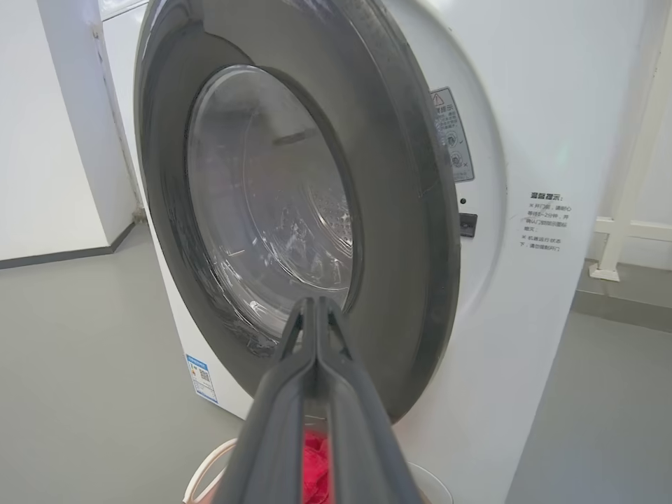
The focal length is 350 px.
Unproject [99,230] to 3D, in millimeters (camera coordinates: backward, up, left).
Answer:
(-1336, 89, 982)

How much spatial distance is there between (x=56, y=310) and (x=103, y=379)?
461 millimetres

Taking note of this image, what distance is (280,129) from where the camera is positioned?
1.188 ft

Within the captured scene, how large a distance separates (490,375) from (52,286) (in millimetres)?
1420

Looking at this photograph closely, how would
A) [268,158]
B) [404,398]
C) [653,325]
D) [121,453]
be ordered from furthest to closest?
[653,325]
[121,453]
[268,158]
[404,398]

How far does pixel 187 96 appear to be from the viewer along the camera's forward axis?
36.1 cm

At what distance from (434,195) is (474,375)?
0.744 feet

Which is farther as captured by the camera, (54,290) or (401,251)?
(54,290)

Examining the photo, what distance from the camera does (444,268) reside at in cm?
20.2

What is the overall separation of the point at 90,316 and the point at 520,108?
3.770 ft

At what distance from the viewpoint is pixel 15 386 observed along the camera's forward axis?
697mm

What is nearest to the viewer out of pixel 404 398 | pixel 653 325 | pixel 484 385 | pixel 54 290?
pixel 404 398

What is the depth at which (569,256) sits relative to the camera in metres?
0.267

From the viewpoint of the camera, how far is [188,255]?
46.5 centimetres

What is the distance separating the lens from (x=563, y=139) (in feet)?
0.794

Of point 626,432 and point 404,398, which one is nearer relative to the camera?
point 404,398

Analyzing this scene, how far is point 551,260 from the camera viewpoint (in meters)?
0.273

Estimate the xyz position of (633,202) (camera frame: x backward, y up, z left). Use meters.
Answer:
(-0.820, 0.112, -0.674)

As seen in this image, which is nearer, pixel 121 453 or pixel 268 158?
pixel 268 158

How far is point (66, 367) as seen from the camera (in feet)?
2.486

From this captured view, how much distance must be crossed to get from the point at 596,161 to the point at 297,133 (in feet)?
0.819

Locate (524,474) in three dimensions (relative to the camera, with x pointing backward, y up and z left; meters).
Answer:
(-0.534, -0.335, -0.284)

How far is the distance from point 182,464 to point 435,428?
43.1 centimetres
